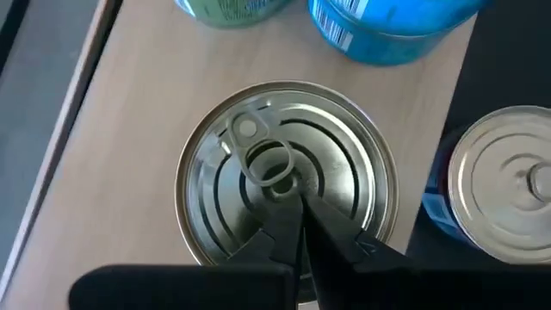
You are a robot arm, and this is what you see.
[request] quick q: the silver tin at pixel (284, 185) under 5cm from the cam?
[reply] No.
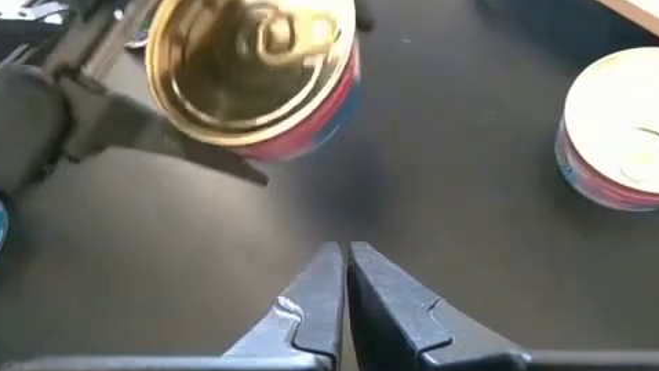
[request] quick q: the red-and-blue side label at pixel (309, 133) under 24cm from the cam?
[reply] Yes.
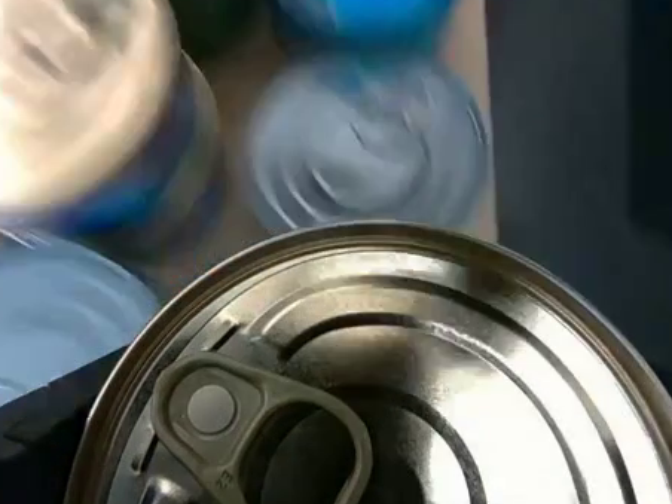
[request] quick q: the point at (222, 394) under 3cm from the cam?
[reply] No.
